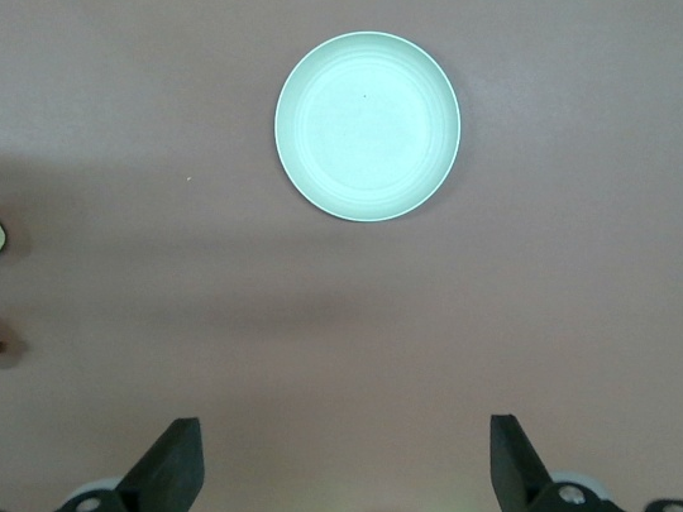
By my estimate, the green plate near [367, 128] is 61.0 centimeters from the camera.
The green plate near [367, 128] is roughly 22.6 centimeters across.
